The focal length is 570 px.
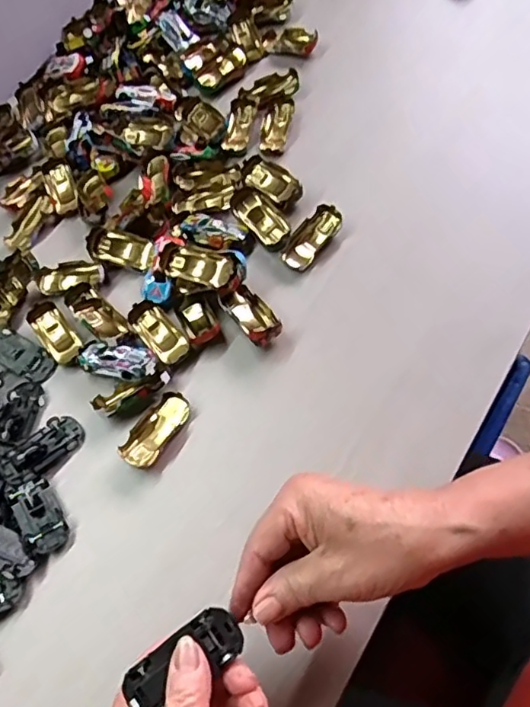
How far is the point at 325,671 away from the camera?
0.362m

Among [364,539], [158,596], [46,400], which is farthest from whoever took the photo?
[46,400]

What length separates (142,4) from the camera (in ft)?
2.114

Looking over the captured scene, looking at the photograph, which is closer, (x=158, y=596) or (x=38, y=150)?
(x=158, y=596)

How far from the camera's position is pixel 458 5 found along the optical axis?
614 mm

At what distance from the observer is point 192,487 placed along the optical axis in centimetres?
43.3

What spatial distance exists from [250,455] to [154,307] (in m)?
0.151

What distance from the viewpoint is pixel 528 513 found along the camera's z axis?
280 mm

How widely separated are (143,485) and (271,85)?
1.401 feet

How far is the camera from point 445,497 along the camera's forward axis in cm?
29.0

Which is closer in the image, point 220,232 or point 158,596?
point 158,596

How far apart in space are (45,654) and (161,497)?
128mm

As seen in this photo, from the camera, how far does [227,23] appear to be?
2.081 feet

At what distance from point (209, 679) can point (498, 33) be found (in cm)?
65.3

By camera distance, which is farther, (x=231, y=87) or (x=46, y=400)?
(x=231, y=87)

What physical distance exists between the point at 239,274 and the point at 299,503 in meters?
0.222

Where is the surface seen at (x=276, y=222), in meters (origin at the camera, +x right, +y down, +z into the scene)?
(0.010, -0.117, 0.507)

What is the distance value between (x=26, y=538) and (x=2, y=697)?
101 mm

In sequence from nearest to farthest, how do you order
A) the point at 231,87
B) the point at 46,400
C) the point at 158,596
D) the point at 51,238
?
the point at 158,596
the point at 46,400
the point at 51,238
the point at 231,87

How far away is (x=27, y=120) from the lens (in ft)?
2.019

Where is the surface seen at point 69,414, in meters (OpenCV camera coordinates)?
(-0.158, 0.049, 0.459)

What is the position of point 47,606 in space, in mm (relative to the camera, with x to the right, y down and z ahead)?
(-154, 179, 402)

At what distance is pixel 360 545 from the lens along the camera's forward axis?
27.7cm
